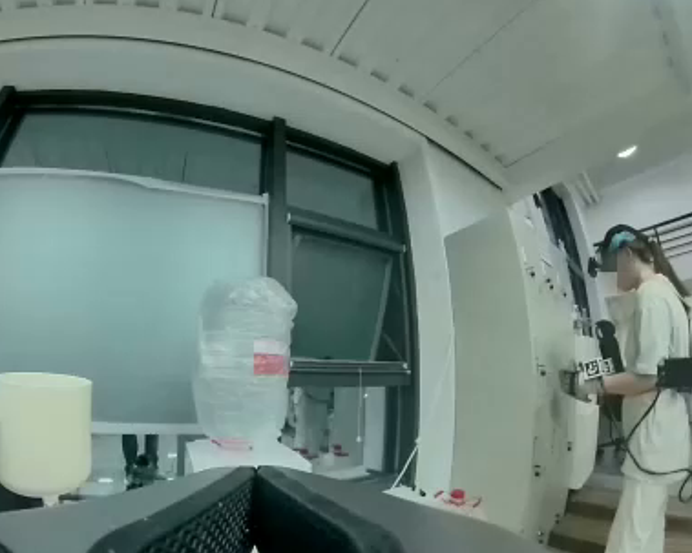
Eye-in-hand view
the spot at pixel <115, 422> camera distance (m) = 0.79
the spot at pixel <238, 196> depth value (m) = 1.45
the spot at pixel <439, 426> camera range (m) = 1.47
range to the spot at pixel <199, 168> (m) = 1.46
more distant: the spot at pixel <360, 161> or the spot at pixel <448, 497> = spot at pixel <360, 161>
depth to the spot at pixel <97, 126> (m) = 1.14
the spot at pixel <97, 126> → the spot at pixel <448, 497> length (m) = 2.79
